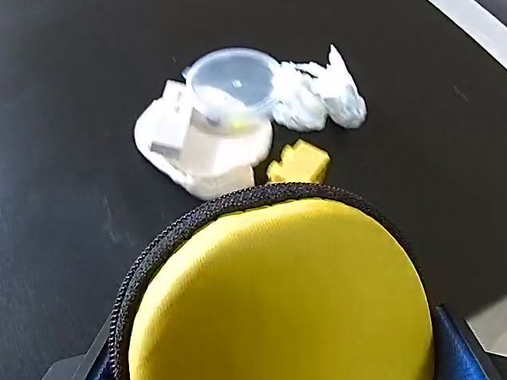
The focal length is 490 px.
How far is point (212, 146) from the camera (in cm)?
28.2
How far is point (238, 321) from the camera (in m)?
0.09
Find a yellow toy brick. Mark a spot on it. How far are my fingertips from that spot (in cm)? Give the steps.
Where the fingertips would meet: at (285, 319), depth: about 13.1 cm
Yellow toy brick: at (301, 164), depth: about 26.4 cm
Forward = object depth - fingertip depth = 26.4 - 13.1 = 13.3 cm
Right of the fingertips: about 0.8 cm
Down from the fingertips: about -5.0 cm
Straight-line distance = sqrt(forward^2 + right^2 + down^2) = sqrt(13.3^2 + 0.8^2 + (-5.0)^2) = 14.2 cm
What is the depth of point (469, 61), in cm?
43.7
